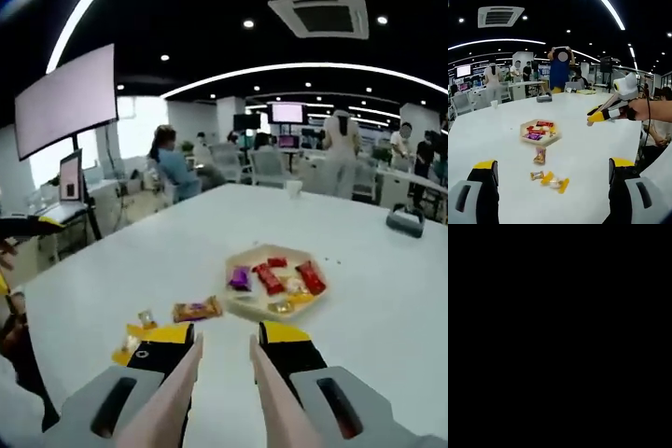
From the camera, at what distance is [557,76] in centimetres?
166.4

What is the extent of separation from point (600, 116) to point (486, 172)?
0.926 feet

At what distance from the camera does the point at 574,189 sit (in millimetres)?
222

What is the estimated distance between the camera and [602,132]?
1.702ft

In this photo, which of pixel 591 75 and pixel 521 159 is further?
pixel 591 75

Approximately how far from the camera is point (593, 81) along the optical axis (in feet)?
18.002

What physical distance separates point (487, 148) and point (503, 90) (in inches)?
101.54

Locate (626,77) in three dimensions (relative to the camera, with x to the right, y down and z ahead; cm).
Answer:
(19.4, -9.9, 22.6)

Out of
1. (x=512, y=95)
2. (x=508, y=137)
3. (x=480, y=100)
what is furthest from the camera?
(x=512, y=95)

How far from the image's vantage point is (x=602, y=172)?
0.904 feet

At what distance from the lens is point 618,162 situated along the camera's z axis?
0.084m

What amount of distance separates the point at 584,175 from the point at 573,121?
389 millimetres

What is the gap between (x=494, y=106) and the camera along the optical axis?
76.0 centimetres

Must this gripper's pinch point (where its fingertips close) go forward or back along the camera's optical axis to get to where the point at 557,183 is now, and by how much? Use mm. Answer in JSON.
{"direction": "forward", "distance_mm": 105}

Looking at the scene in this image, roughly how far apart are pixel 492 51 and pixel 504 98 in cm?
373.6

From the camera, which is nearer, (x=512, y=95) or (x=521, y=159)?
(x=521, y=159)

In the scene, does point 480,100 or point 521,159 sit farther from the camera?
point 480,100

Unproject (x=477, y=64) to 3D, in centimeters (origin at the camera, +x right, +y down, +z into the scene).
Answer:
(-499.1, -305.8, 397.3)

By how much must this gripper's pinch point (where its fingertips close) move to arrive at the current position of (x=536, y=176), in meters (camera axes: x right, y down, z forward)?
(-0.055, 0.146, 0.133)

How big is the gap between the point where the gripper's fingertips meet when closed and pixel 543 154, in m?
0.247

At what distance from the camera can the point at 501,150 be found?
0.343m

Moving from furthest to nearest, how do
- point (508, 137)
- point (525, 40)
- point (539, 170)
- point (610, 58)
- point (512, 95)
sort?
point (525, 40)
point (512, 95)
point (610, 58)
point (508, 137)
point (539, 170)

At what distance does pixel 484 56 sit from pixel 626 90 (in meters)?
6.583

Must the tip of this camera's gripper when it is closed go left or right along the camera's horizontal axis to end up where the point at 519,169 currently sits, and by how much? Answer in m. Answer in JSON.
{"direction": "left", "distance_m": 0.121}

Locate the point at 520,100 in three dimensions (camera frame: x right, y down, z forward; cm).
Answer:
(-43.9, -12.4, 102.8)

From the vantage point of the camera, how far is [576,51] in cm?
481.9

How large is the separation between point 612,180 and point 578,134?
0.438m
